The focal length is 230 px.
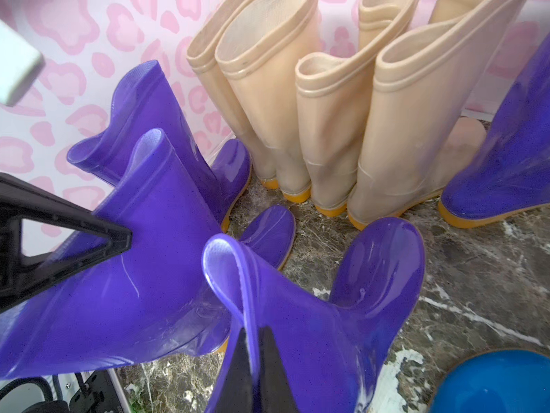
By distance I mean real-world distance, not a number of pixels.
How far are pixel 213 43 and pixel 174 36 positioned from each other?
0.29 meters

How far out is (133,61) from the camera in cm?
40.8

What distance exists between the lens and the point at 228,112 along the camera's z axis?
30.4 centimetres

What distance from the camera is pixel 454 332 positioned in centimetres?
30.4

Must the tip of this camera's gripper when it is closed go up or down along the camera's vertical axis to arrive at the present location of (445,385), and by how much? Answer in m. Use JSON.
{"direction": "down", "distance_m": 0.123}

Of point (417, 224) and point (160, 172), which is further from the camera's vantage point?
point (417, 224)

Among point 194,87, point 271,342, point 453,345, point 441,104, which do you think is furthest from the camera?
point 194,87

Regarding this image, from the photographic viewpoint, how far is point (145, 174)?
161 millimetres

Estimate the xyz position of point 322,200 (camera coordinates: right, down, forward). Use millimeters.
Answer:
(72, -9, 371)

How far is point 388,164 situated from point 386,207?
10.6 centimetres

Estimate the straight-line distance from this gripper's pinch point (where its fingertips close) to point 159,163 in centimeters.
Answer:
13.5

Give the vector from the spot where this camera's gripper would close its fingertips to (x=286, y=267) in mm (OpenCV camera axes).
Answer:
(26, 43, 291)

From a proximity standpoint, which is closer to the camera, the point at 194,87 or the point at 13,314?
the point at 13,314

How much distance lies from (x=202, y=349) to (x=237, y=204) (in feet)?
0.84

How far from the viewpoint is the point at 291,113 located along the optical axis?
0.924ft

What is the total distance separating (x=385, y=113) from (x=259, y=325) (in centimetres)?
16.8

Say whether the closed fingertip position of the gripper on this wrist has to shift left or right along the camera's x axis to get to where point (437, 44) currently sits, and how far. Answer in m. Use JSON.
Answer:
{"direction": "right", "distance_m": 0.106}

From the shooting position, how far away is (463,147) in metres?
0.37

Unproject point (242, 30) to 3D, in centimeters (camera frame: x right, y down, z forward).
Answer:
(-3.9, -18.9, 26.4)

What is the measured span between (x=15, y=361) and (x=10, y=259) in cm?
7.1

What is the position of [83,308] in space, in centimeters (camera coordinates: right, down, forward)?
(-14.0, 7.0, 15.4)

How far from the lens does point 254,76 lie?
0.23 meters

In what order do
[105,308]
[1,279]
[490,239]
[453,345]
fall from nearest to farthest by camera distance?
1. [1,279]
2. [105,308]
3. [453,345]
4. [490,239]

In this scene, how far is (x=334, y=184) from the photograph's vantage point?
0.34m

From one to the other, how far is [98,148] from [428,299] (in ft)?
1.39

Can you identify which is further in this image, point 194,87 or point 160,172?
point 194,87

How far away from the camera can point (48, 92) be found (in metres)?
0.34
